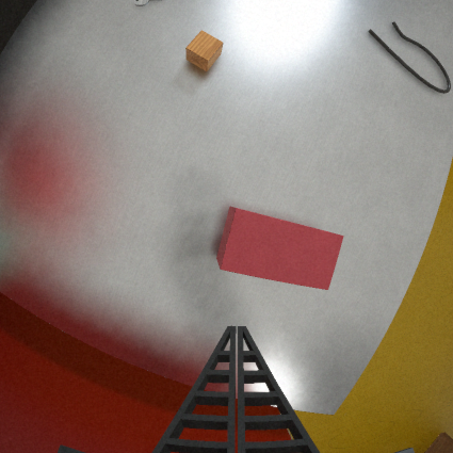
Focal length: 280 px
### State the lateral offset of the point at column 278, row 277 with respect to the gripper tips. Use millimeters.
40 millimeters right

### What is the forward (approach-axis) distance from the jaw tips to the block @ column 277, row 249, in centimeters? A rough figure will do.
15 centimeters

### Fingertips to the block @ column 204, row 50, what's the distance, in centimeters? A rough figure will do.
28 centimeters

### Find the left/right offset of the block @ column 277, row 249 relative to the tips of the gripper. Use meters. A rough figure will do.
0.04 meters right

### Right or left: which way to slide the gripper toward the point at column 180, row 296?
left

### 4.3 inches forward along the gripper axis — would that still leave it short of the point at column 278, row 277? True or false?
true

